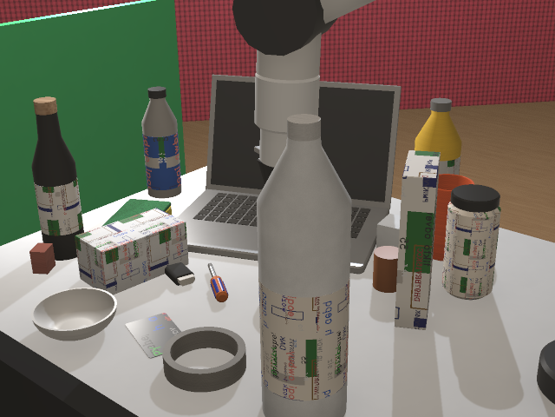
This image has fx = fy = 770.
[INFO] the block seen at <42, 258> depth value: 107 centimetres
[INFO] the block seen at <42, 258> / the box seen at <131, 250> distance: 14 centimetres
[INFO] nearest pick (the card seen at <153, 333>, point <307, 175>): Point <307, 175>
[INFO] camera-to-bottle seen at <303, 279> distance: 70 centimetres
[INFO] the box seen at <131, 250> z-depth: 102 centimetres
